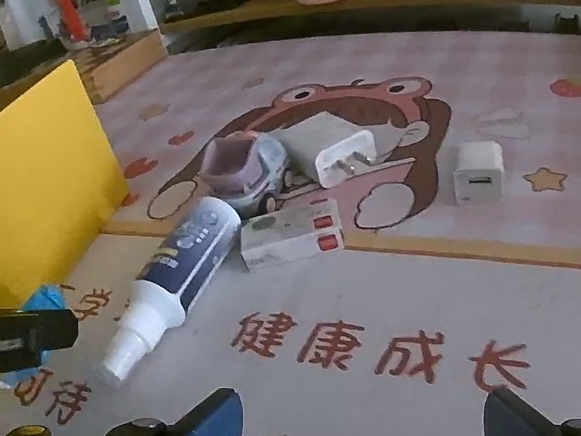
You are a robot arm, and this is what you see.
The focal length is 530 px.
Prompt: How wide is the small white charger located at <326, 144> from the gripper's point of view?
Response: 4.9 cm

Prompt: From where the camera stands, is the white bottle located at <176, 275> or the small white charger located at <326, 144> closer?
Response: the white bottle

